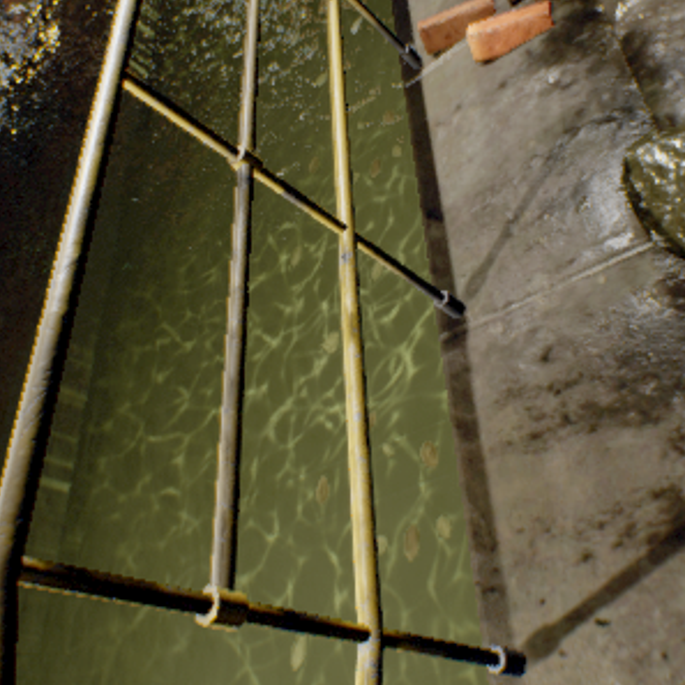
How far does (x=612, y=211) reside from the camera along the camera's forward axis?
2108 mm

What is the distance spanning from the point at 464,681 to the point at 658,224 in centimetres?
687

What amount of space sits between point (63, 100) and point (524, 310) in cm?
1512

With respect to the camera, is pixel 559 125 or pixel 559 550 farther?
pixel 559 125

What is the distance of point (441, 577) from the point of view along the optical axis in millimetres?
8362

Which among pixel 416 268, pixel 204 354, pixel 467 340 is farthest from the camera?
pixel 204 354

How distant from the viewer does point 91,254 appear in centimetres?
1413

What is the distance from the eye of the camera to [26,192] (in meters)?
13.5

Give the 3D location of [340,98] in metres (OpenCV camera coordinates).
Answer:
(-0.01, -0.78, 2.26)

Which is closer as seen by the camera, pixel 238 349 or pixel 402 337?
pixel 238 349

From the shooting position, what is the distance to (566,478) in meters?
1.93

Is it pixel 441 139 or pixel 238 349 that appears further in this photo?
pixel 441 139

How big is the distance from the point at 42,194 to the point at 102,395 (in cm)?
403

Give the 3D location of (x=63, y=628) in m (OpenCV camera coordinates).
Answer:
(-3.96, 3.97, 11.17)

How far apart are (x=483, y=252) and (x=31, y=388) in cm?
162

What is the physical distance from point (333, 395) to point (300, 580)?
239cm

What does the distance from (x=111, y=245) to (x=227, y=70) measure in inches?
199

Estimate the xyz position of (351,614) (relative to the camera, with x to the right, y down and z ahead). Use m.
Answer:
(0.11, 3.08, 9.02)

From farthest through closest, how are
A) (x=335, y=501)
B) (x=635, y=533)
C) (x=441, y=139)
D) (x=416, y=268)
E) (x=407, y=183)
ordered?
(x=407, y=183) > (x=416, y=268) > (x=335, y=501) > (x=441, y=139) > (x=635, y=533)

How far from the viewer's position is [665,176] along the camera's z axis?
1896 mm

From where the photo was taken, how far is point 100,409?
12.9 meters

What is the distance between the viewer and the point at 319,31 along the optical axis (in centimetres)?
1463

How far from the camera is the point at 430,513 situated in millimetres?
8711
